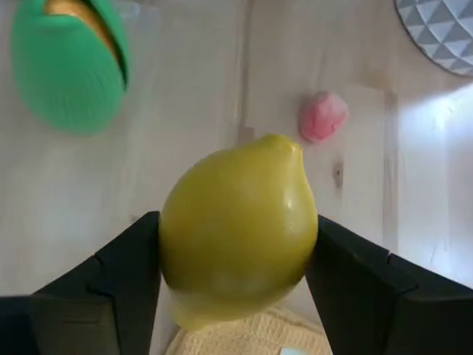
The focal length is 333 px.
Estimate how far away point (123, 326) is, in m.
0.065
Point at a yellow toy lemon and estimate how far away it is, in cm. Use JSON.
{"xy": [237, 227], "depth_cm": 8.1}
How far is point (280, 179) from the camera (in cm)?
8.4
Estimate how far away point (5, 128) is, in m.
0.173
